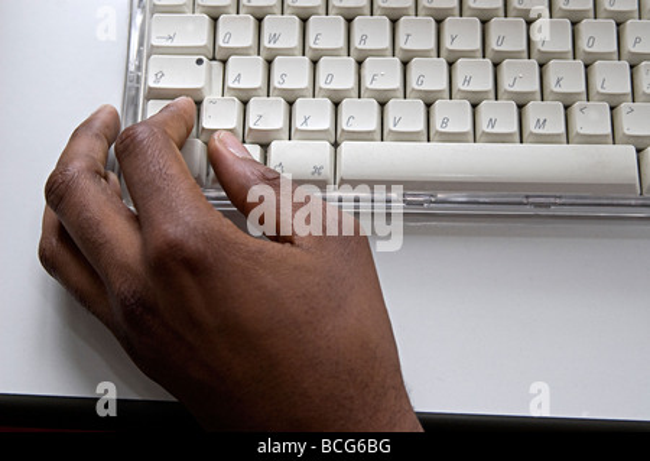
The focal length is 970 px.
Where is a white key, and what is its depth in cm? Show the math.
Location: (490, 168)
Edges: (337, 165), (637, 174)
Span in pixels = √((637 − 337)² + (174 − 165)²) = 300 px
Actual span ≈ 12.3 cm
Depth = focal length × actual span / span in pixels = 970 × 12.3 / 300 = 39.8 cm
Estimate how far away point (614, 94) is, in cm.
40.4
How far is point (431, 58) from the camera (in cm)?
40.8
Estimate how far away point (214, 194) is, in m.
0.401
